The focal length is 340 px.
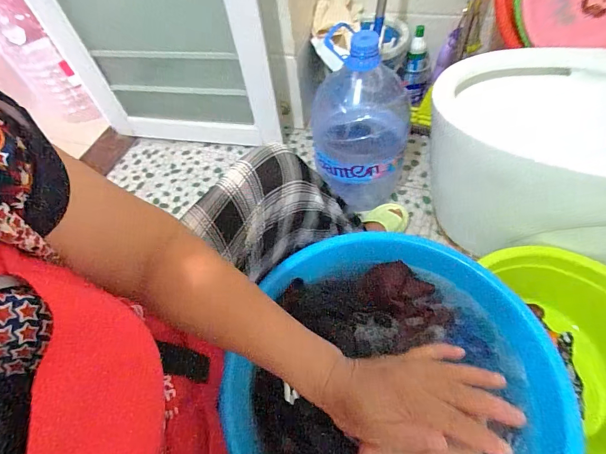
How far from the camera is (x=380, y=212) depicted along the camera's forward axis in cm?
95.3

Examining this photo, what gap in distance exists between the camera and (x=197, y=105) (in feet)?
3.71

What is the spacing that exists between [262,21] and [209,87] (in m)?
0.26

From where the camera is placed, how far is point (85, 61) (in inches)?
42.92

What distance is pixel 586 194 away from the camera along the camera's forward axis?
23.83 inches

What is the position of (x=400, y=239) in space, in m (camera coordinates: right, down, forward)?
(0.160, 0.021, 0.555)

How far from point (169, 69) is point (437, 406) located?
1.12m

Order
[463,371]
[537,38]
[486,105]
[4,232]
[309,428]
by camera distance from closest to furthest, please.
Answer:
[4,232]
[463,371]
[309,428]
[486,105]
[537,38]

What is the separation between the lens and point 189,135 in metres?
1.24

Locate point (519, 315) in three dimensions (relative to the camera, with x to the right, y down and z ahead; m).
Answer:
(0.308, 0.127, 0.486)

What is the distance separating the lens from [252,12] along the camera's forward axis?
1018 millimetres

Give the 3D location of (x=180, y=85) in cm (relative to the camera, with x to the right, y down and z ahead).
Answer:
(-39.0, -45.2, 108.6)

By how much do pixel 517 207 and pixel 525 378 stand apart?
1.232ft

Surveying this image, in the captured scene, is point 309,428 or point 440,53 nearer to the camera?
point 309,428

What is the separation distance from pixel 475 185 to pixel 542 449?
491mm

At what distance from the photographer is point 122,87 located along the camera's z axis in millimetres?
1137

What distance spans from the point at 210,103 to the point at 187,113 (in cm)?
10.4

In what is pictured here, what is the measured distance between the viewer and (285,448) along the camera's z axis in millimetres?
419

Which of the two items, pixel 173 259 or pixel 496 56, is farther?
pixel 496 56

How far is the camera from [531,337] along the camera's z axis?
47.1 cm

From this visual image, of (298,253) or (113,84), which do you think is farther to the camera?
(113,84)

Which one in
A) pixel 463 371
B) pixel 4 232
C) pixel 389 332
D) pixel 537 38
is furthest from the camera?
pixel 537 38

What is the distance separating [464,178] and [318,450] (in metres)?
0.60
